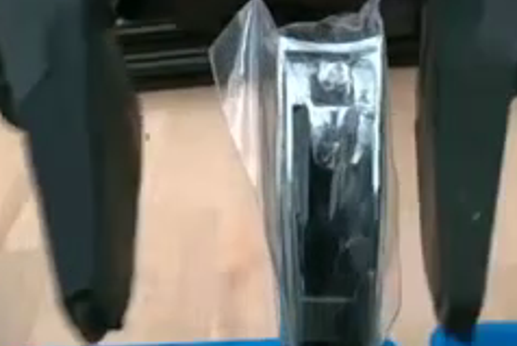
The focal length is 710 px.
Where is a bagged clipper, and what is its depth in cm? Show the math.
Position in the image: (298, 72)
Edges: (296, 24), (318, 343)
Apparent size = √((318 - 296)² + (343 - 24)²) = 320 px
Physical size ≈ 4.1 cm
Depth = focal length × physical size / apparent size = 710 × 4.1 / 320 = 9.1 cm
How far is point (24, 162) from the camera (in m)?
0.46
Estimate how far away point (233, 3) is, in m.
0.15
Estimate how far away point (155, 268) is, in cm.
38.1
